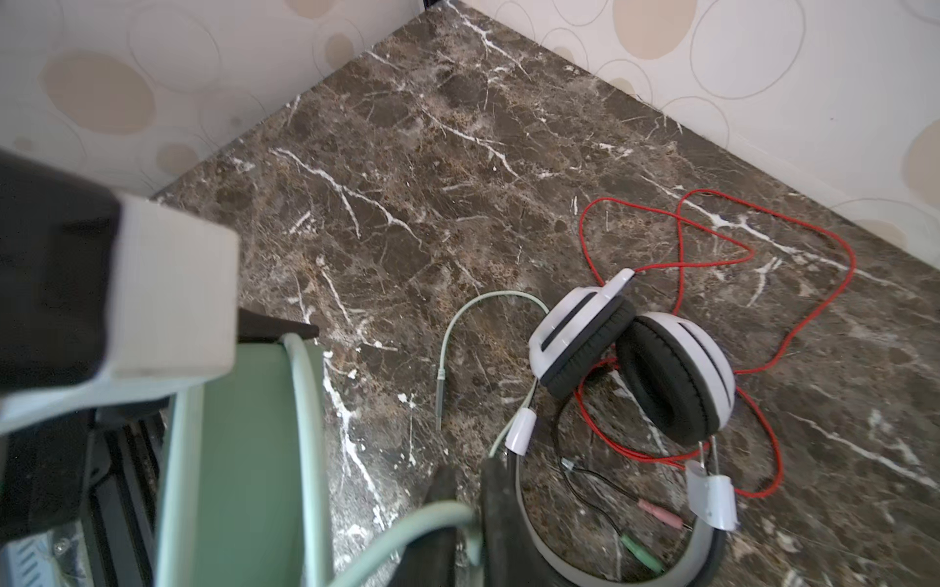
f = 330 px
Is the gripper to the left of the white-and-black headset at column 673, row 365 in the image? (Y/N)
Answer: Y.
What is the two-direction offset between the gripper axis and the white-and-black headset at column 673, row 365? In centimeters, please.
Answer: Right by 14.8 centimeters; down by 6.4 centimeters.
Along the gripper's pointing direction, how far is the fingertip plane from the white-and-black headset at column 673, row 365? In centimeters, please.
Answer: 12.3 centimeters.
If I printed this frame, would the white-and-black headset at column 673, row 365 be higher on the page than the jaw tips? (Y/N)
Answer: Y.
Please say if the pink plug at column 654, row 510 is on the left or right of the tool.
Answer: Right.
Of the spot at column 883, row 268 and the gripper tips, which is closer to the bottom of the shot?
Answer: The gripper tips.
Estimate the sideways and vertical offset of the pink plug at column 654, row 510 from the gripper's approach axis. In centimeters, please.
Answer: Right by 15.9 centimeters; down by 19.5 centimeters.
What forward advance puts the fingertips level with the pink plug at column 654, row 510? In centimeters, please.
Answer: 10.7 centimeters.
